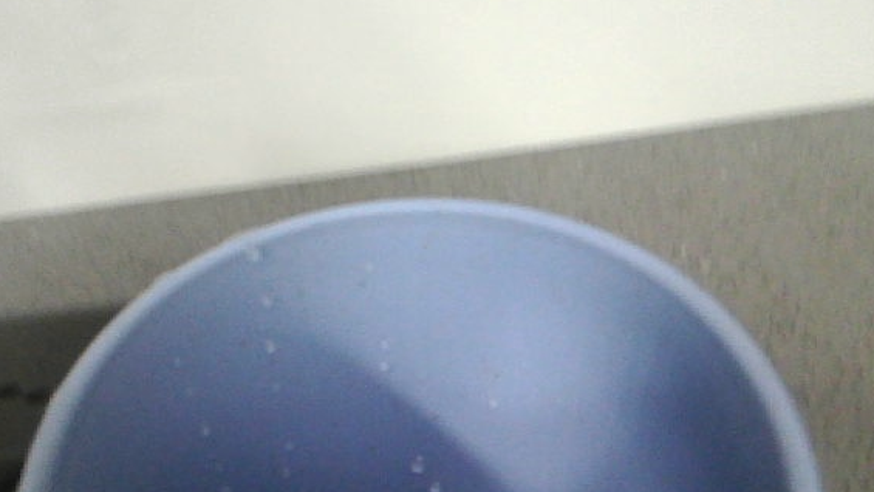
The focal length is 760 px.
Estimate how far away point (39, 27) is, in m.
0.349
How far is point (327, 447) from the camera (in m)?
0.106
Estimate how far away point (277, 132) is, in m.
0.383
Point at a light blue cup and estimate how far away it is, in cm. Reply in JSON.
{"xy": [585, 379], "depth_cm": 9.4}
